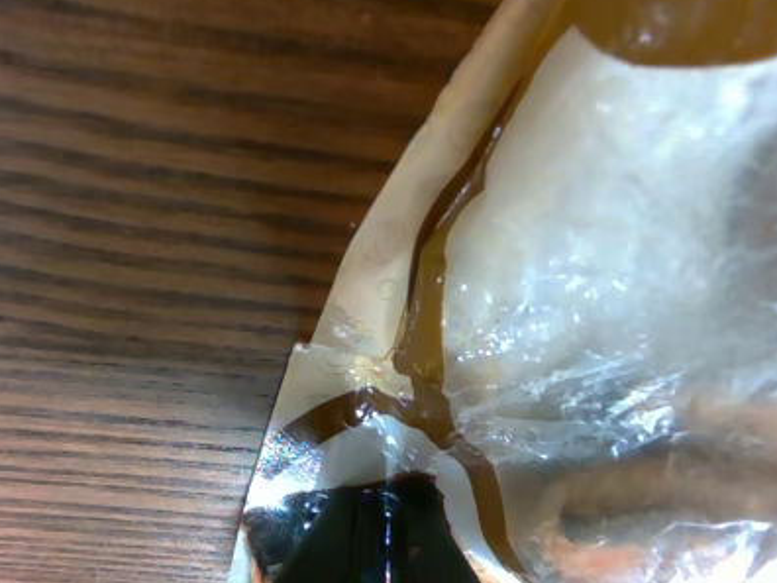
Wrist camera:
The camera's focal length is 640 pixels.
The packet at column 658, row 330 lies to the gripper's right.
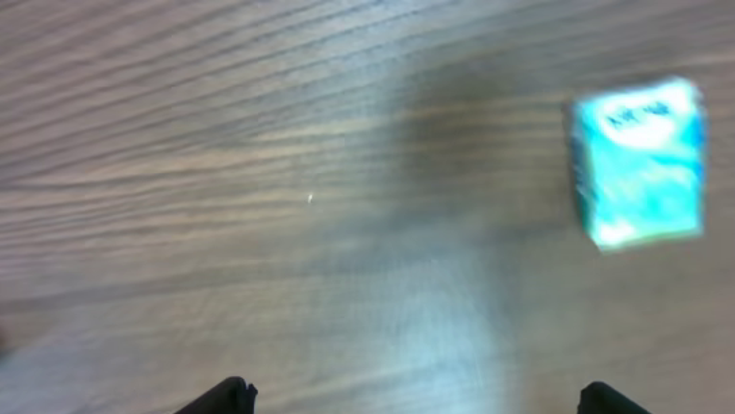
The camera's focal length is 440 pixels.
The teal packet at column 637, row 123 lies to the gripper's right.
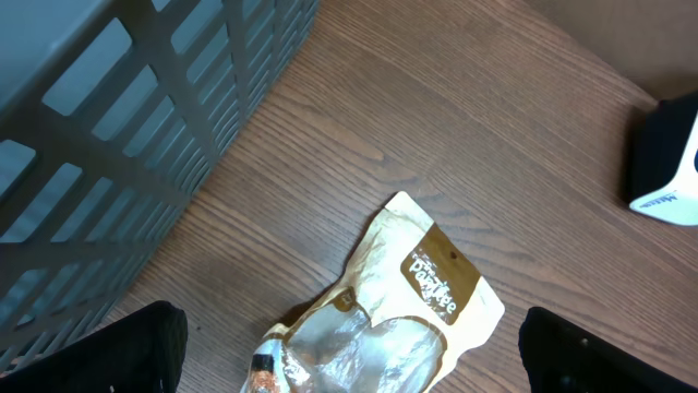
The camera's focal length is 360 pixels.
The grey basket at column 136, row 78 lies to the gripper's left.
